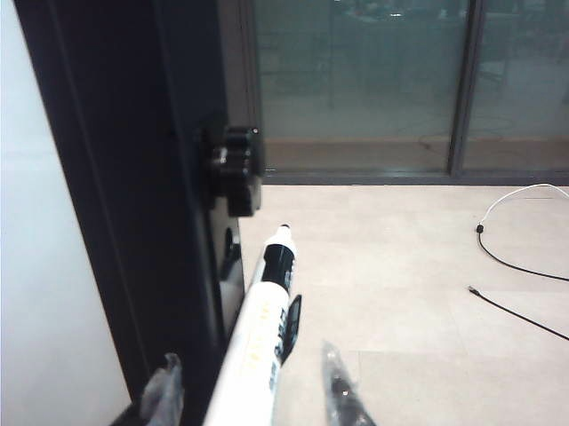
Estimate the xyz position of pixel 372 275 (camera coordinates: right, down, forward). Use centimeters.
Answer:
(31.5, 24.2, 152.7)

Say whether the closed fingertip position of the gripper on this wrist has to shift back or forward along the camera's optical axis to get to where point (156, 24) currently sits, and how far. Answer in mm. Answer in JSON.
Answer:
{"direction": "back", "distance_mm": 28}

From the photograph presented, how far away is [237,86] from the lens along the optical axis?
2.044m

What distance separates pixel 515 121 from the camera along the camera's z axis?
2078mm

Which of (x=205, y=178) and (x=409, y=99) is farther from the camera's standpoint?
(x=409, y=99)

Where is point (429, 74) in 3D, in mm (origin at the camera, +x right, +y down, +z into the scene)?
(692, -680, 2004)

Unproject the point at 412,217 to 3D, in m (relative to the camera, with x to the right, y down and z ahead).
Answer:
(0.588, 0.029, 1.928)

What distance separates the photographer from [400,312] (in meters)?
1.341

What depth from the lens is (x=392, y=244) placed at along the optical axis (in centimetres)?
172.2

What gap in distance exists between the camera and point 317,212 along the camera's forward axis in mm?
2000

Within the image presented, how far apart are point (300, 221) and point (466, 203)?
2.783 feet

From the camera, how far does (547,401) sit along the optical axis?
3.362ft

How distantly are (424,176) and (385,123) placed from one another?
36.8cm

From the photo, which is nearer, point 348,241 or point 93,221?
point 93,221

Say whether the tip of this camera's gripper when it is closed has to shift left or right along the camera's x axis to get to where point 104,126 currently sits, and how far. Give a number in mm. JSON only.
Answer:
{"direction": "left", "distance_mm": 27}

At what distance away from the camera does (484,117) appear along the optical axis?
208.1 cm

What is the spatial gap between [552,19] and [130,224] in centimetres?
233.0

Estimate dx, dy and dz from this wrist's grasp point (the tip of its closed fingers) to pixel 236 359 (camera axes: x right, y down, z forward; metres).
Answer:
(-0.004, -0.001, 0.004)

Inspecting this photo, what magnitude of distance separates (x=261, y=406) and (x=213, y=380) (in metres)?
0.024

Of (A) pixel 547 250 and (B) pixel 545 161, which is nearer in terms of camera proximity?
(A) pixel 547 250

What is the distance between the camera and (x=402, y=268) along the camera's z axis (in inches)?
61.51

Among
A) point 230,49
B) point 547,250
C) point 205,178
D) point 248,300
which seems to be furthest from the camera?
point 230,49

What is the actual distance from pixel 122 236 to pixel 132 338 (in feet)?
0.112

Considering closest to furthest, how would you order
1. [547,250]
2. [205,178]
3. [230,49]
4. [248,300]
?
[205,178] < [248,300] < [547,250] < [230,49]

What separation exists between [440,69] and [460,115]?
255 millimetres

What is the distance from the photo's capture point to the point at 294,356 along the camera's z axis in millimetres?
1195

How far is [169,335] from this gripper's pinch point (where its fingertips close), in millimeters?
23
